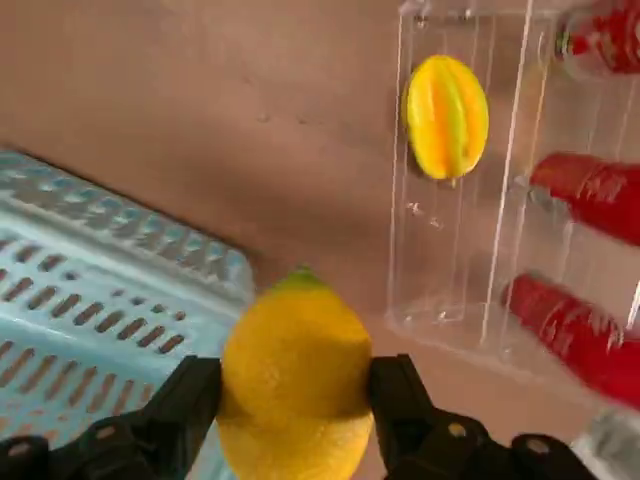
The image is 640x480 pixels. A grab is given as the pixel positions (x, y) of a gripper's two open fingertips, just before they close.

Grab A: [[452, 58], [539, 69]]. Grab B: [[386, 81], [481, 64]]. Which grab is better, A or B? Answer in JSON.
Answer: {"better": "B", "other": "finger_hits_object"}

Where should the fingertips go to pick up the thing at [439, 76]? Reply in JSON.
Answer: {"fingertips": [[398, 152], [491, 127]]}

